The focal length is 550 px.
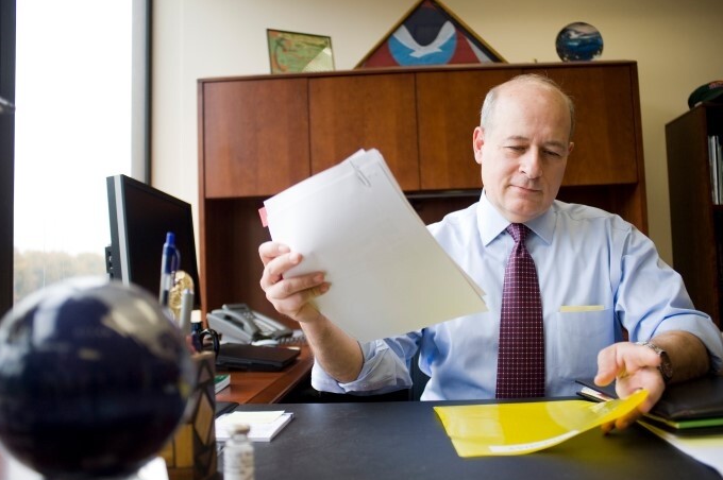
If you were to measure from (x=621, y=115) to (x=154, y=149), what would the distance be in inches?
91.6

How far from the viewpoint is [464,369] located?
4.16 feet

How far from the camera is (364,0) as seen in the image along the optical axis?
116 inches

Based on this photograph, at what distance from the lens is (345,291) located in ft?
2.77

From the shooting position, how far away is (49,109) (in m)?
2.05

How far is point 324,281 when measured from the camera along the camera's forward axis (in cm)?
83

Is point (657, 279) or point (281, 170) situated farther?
point (281, 170)

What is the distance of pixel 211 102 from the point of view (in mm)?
2638

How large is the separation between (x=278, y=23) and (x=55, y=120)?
1.31 m

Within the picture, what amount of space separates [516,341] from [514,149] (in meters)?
0.45

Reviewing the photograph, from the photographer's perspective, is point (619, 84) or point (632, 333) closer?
point (632, 333)

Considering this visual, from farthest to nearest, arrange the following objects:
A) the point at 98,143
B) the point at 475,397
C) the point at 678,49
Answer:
the point at 678,49, the point at 98,143, the point at 475,397

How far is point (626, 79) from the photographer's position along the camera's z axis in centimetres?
251

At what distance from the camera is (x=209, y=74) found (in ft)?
9.67

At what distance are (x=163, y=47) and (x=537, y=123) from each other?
7.73ft

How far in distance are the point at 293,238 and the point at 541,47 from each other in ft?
8.42

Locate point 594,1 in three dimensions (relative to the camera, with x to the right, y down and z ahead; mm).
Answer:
(1229, -1257, 2901)

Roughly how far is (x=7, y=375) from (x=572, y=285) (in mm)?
1209

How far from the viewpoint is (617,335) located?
136 cm

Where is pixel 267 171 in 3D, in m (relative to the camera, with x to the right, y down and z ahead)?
(-0.44, -0.32, 2.60)

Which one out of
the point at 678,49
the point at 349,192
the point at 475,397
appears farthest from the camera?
the point at 678,49

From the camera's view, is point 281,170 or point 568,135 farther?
point 281,170

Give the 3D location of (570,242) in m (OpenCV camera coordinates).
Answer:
(0.52, 0.01, 1.38)
